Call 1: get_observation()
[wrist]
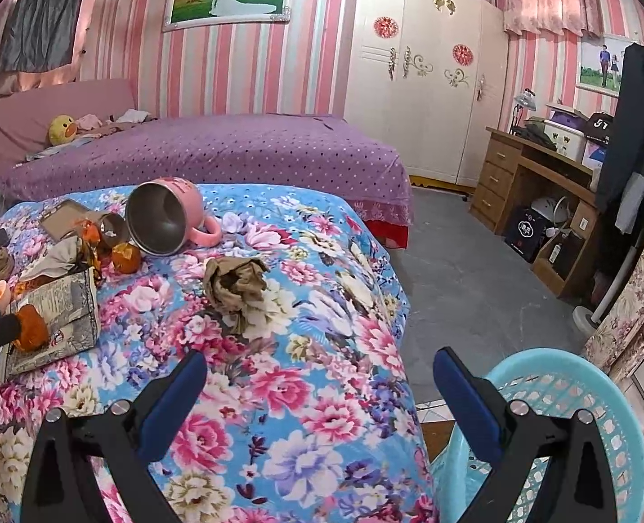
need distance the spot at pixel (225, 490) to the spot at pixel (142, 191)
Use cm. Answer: about 26.1 cm
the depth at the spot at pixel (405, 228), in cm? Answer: about 100.7 cm
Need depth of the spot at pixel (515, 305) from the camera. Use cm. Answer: about 104.7 cm
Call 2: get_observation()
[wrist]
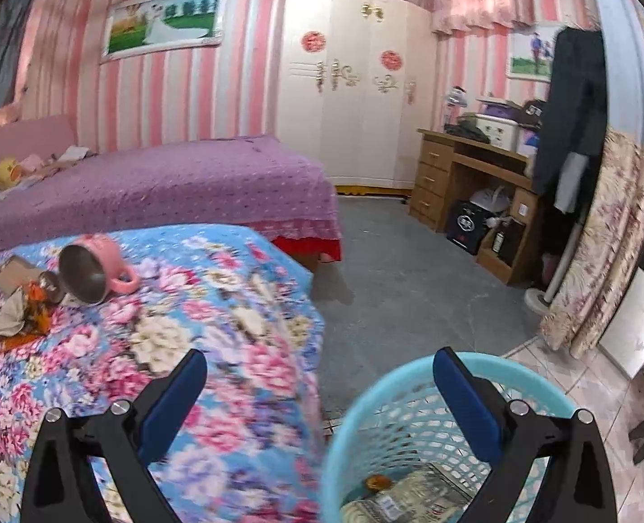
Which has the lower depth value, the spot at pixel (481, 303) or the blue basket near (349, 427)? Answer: the blue basket near (349, 427)
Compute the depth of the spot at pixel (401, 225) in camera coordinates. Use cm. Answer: about 197.2 cm
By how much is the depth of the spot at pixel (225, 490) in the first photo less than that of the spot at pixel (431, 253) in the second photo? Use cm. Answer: 151.5 cm
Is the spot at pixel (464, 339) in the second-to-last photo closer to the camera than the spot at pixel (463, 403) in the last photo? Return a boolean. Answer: false
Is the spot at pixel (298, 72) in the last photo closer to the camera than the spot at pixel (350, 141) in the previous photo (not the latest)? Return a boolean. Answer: false
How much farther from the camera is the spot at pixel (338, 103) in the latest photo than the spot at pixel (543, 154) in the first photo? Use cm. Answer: 85.4 cm
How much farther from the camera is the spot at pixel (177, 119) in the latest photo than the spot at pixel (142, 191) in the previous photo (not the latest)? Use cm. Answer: 199.1 cm
